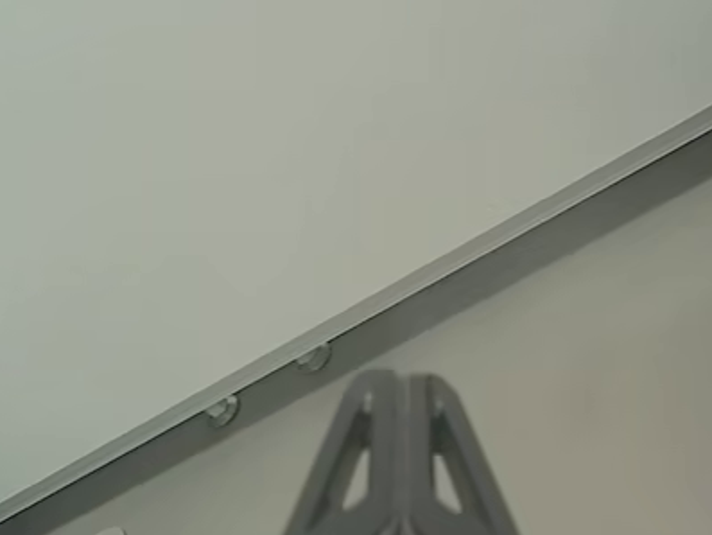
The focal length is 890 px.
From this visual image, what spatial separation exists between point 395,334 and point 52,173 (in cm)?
34.3

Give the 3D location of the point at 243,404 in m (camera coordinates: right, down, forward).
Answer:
(-0.116, 0.143, 0.901)

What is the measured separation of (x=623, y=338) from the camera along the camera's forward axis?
2.237 ft

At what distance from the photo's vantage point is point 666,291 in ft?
2.254

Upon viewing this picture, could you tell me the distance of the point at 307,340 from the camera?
0.791 meters

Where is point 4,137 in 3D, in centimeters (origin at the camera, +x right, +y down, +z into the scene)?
(-25.5, -9.3, 64.9)

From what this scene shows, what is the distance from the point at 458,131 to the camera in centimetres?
68.2

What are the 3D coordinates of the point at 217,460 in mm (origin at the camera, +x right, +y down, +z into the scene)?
(-136, 192, 863)

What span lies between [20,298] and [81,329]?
0.184 ft

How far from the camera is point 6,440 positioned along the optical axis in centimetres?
82.6

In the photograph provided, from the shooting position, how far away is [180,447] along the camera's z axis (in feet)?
3.004

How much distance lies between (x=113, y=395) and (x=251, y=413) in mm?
143

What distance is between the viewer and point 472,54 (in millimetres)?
648

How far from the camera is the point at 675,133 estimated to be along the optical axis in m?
0.702

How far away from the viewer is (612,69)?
663mm

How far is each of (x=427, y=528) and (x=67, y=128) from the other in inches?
24.56
